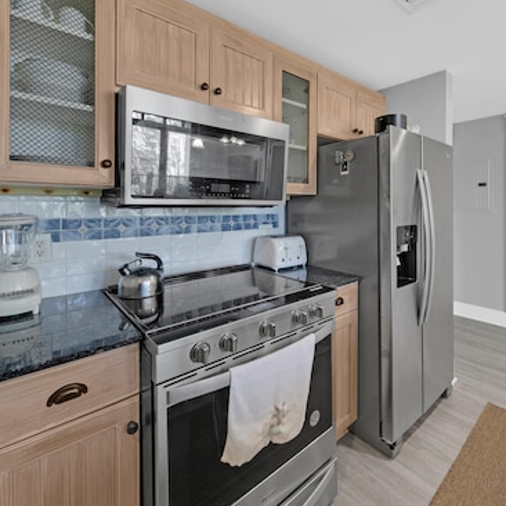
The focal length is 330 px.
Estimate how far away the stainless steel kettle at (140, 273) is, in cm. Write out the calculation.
Endpoints: (138, 252), (138, 299)
Real size ≈ 21.1 cm
Size in pixels = 299 - 252 = 47 px
Depth = focal length · real size / size in pixels = 330 · 21.1 / 47 = 148.1 cm
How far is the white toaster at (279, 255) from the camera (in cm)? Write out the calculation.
Endpoints: (252, 253), (307, 252)
Real size ≈ 36.1 cm
Size in pixels = √((307 - 252)² + (253 - 252)²) = 55 px
Depth = focal length · real size / size in pixels = 330 · 36.1 / 55 = 216.6 cm
